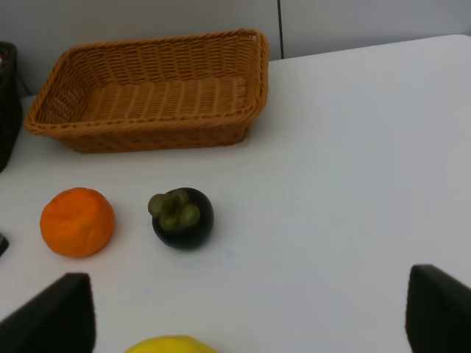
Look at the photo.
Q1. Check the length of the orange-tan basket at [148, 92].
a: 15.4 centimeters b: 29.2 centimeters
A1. b: 29.2 centimeters

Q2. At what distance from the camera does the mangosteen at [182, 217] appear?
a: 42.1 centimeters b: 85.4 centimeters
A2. a: 42.1 centimeters

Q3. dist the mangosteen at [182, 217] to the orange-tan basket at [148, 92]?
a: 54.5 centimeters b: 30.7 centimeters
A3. b: 30.7 centimeters

